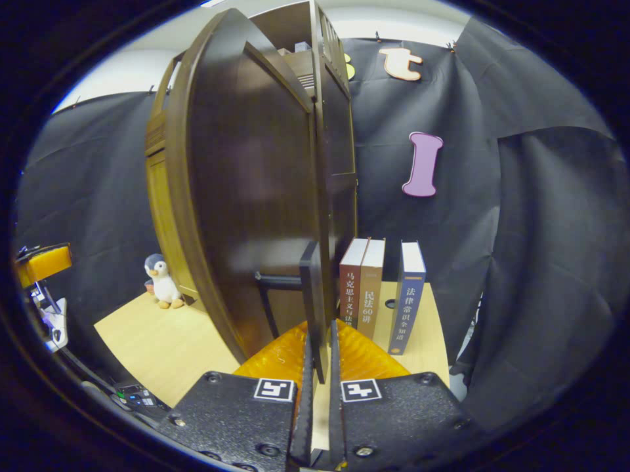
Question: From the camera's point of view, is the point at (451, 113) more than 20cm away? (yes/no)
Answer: yes

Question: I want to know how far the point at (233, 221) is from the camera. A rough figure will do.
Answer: 11cm

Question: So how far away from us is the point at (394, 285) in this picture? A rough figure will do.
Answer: 71cm

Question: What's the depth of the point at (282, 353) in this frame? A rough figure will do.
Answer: 10cm

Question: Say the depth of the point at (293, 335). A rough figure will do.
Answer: 12cm

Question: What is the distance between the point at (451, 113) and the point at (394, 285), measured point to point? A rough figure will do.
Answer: 84cm

